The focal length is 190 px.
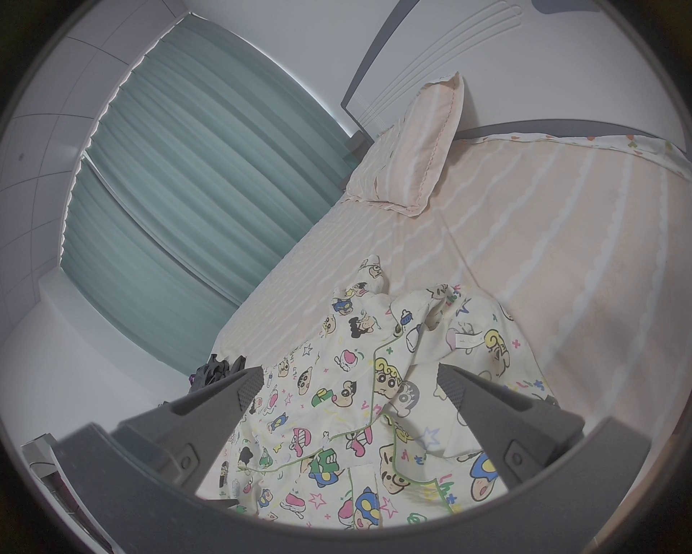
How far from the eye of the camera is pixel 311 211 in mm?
1471

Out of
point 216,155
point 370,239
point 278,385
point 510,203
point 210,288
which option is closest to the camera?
point 510,203

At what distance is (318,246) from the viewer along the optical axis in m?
0.80

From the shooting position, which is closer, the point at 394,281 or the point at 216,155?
the point at 394,281

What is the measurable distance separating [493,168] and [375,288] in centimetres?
36.1

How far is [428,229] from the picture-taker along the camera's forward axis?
1.104 feet

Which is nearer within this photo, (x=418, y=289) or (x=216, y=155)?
(x=418, y=289)

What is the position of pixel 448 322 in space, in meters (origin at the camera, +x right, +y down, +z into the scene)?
(0.116, 0.051, 0.190)

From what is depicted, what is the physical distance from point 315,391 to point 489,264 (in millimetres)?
315

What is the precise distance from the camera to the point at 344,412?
0.20 meters

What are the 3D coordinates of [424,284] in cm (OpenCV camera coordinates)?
(11.7, 1.0, 26.3)

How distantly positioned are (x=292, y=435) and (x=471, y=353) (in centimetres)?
28.2

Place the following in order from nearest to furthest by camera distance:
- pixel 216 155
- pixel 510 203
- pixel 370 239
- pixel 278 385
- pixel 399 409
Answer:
pixel 399 409 < pixel 510 203 < pixel 278 385 < pixel 370 239 < pixel 216 155

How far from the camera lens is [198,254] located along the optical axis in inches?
53.06

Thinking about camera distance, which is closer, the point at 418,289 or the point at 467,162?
the point at 418,289

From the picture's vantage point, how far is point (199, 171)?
42.98 inches

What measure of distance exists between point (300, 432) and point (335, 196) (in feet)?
5.10

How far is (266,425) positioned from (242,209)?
1.48m

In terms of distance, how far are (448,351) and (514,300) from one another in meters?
0.09

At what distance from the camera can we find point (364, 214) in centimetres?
62.5

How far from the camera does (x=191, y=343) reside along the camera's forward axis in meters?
1.71

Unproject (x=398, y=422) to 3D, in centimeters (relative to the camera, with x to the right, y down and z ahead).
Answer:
(5.5, 15.2, 16.0)

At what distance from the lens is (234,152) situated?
111.6 cm
